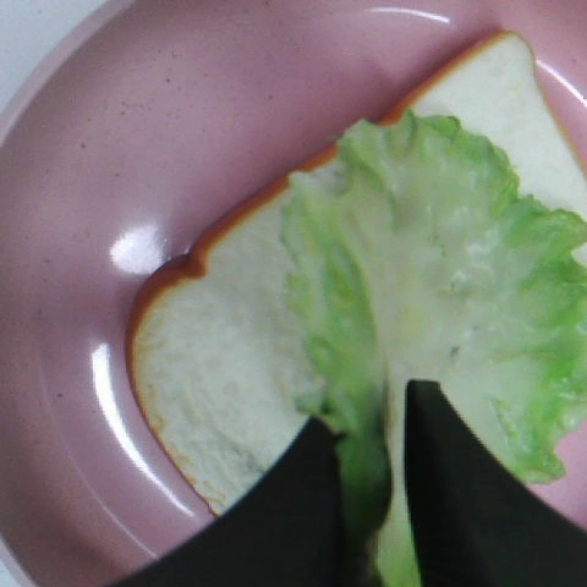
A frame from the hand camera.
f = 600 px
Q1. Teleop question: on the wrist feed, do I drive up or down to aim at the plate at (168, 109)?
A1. up

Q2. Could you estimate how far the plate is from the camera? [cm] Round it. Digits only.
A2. 15

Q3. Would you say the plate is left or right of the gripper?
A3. left

